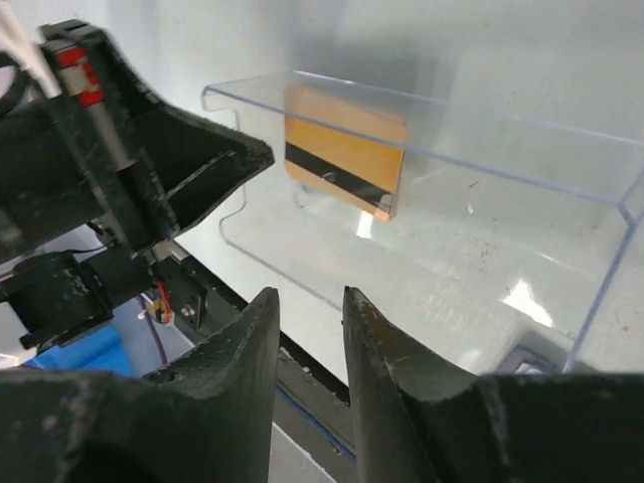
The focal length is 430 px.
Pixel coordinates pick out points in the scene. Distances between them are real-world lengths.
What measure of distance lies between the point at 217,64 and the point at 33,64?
162 mm

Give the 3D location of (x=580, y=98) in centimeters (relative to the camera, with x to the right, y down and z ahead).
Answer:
(10.9, -6.1, 18.4)

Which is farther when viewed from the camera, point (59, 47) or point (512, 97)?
point (512, 97)

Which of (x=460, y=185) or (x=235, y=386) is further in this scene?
(x=460, y=185)

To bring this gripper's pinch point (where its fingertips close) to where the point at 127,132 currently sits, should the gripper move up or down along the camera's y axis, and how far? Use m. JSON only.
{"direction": "up", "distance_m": 0.063}

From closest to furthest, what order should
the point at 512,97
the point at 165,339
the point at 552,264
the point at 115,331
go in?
1. the point at 512,97
2. the point at 552,264
3. the point at 165,339
4. the point at 115,331

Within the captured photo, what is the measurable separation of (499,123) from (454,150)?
0.027 m

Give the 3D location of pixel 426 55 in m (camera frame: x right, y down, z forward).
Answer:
(0.052, -0.092, 0.215)

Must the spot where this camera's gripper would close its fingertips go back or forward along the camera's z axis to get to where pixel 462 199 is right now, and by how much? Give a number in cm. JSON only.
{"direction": "forward", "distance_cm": 8.6}

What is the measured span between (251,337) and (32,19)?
0.508 m

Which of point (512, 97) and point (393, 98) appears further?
point (393, 98)

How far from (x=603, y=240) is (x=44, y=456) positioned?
0.752 ft

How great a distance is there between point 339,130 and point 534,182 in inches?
3.96

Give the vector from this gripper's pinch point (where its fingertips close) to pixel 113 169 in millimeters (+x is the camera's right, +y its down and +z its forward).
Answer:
(-83, -48, 28)

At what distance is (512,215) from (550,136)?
0.144ft

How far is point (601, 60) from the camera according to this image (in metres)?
0.174

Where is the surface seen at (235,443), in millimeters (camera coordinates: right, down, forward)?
(-13, 29, 63)

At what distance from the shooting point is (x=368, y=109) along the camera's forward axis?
247 mm

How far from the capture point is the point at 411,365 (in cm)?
8.0

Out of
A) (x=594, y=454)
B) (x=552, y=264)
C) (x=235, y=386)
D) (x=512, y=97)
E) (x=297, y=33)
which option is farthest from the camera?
(x=297, y=33)

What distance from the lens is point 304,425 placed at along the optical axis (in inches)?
17.17

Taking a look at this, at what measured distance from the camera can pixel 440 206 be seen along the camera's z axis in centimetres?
24.6

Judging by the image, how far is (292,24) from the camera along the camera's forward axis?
0.830ft

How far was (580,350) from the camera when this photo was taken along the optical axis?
232 mm

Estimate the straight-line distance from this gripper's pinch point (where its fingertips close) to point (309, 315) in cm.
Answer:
21.8

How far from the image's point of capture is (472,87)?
0.684 ft

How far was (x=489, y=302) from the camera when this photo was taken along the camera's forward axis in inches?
9.97
